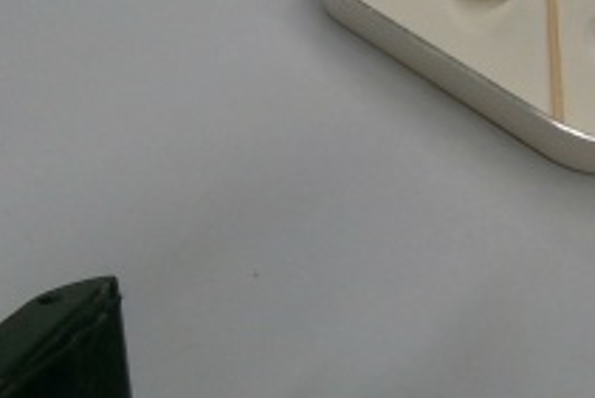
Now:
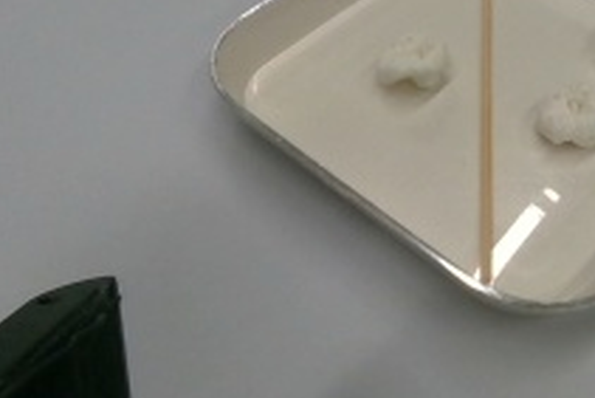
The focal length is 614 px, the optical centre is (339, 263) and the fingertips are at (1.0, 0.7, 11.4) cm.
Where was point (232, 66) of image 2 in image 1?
out of view
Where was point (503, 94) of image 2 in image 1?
[567, 4]
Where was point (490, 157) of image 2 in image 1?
[557, 52]
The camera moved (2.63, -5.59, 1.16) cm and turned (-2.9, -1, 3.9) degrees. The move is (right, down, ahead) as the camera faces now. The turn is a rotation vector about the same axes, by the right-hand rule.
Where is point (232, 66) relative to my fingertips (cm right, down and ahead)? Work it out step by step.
Same point in image 1: out of view, so can't triangulate
Estimated depth: about 20.8 cm
Right of the camera = (x - centre x) * depth / focal length = (232 - 339) * 20.8 / 614 = -3.6 cm
Down from the camera = (y - centre y) * depth / focal length = (66 - 263) * 20.8 / 614 = -6.7 cm
Offset = (right, down, depth) - fingertips = (-3.6, -6.7, 20.8) - (1.0, 0.7, 11.4) = (-4.6, -7.4, 9.4) cm
Would the fingertips close on that exact spot? no
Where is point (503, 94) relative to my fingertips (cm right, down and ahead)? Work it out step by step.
Same point in image 1: (567, 4)
Lens distortion: small
With the camera's turn undone = (567, 4) rotated by (2.9, 1, -3.9) degrees = (565, -51)
Disparity in y = -51 - 94 = -145 px
Pixels from centre = -51 - 263 = -314 px
Depth = (focal length * move down - pixels from centre * move ahead) / disparity = (614 * (-5.59) - (-314) * 1.16) / (-145) = (-3432.26 - (-364.24)) / (-145) = -3068.02 / (-145) = 21.2 cm
Right of the camera = (x - centre x) * depth / focal length = (503 - 339) * 21.2 / 614 = 5.7 cm
Down from the camera = (y - centre y) * depth / focal length = (94 - 263) * 21.2 / 614 = -5.8 cm
Offset = (right, down, depth) - fingertips = (5.7, -5.8, 21.2) - (1.0, 0.7, 11.4) = (4.7, -6.5, 9.8) cm
Would the fingertips close on that exact spot? no
